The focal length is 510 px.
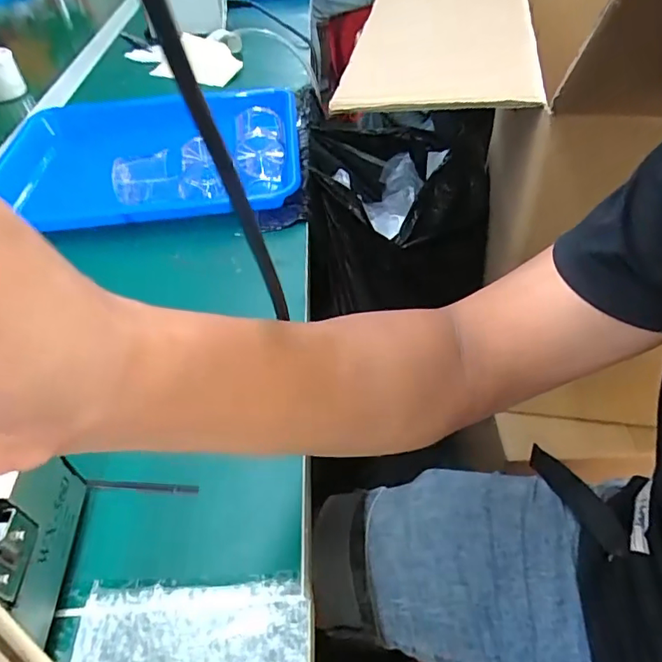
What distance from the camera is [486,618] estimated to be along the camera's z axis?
17.99 inches

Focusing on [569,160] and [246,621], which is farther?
[569,160]

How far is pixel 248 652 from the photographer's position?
0.27 metres

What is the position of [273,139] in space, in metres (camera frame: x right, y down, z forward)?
(-0.060, -0.203, 0.526)

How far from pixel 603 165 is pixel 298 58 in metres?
0.57

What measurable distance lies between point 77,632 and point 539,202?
1.436 feet

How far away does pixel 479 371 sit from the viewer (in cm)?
29.2

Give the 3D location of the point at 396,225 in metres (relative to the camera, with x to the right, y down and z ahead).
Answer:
(0.091, -0.146, 0.688)

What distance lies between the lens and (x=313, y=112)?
634 mm

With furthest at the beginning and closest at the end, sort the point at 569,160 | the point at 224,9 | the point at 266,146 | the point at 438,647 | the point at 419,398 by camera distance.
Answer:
the point at 224,9 > the point at 266,146 > the point at 438,647 > the point at 569,160 > the point at 419,398

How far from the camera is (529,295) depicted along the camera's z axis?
0.27 metres

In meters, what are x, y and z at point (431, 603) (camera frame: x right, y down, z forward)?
(0.092, 0.247, 0.486)

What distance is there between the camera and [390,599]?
1.665 ft

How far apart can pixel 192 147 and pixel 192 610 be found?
423mm

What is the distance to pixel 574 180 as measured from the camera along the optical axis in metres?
0.40

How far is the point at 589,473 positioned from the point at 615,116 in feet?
1.54

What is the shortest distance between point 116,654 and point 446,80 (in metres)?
0.82

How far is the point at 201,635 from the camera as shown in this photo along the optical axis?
0.921 feet

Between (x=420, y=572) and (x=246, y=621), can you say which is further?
(x=420, y=572)

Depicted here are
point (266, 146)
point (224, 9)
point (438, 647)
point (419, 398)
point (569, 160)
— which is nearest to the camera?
point (419, 398)

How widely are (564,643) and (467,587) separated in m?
0.09

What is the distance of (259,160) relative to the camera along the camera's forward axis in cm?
54.2
